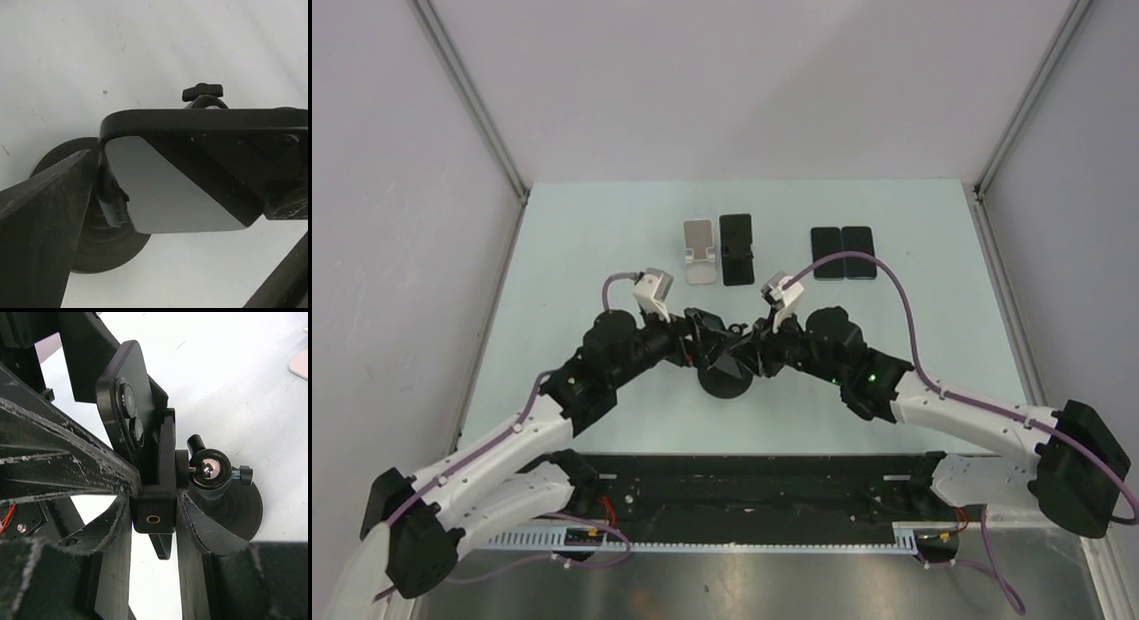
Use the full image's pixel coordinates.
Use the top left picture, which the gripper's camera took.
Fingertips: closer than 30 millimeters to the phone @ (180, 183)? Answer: Yes.
